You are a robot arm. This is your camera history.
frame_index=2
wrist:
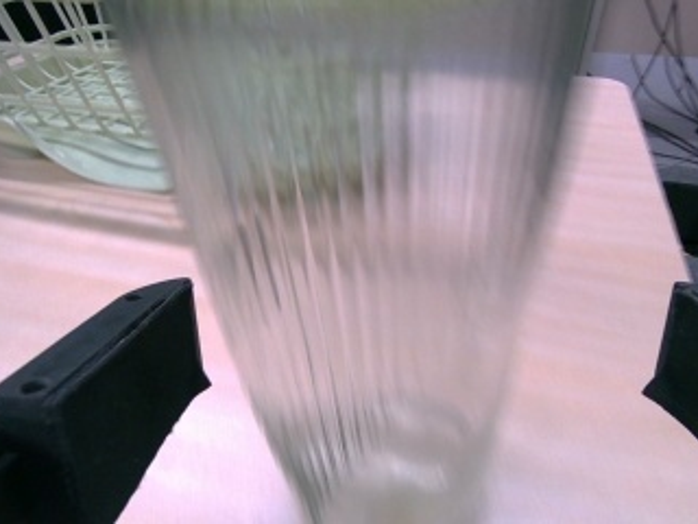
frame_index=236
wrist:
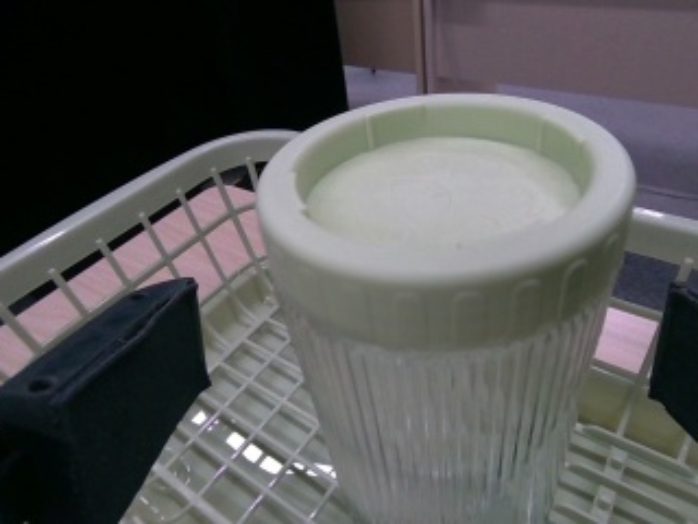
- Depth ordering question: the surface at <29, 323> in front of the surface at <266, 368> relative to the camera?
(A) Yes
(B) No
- B
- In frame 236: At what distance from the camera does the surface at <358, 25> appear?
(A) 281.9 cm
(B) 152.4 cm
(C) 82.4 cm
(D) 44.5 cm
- B
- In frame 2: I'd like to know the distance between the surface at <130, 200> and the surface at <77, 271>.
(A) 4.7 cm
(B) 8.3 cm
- B
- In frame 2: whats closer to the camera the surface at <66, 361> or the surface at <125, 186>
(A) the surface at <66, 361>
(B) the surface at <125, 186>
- A
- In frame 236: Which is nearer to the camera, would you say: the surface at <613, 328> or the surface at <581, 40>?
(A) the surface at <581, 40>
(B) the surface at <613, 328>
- B
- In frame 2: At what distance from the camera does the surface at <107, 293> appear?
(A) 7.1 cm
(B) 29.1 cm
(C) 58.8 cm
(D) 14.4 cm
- B
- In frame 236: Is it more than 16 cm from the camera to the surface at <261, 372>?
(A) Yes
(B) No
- A
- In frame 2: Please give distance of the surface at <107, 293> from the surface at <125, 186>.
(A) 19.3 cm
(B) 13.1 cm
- B
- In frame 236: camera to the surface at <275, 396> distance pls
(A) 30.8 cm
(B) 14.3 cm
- A
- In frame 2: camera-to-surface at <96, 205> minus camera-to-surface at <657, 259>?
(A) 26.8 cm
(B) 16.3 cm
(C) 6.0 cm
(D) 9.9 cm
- D
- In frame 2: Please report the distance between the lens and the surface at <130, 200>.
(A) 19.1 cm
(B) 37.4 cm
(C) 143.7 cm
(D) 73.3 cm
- B
